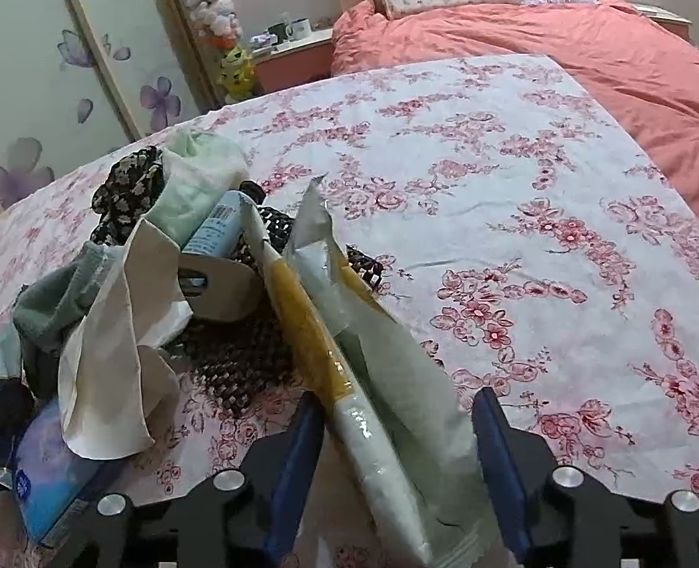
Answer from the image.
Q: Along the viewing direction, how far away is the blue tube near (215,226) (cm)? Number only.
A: 20.5
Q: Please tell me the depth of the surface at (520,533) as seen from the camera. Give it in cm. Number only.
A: 6.0
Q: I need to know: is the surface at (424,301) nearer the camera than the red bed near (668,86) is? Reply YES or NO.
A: YES
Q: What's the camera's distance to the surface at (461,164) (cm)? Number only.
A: 22.0
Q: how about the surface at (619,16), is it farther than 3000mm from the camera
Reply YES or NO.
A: NO
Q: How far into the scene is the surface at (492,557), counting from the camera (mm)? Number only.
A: 92
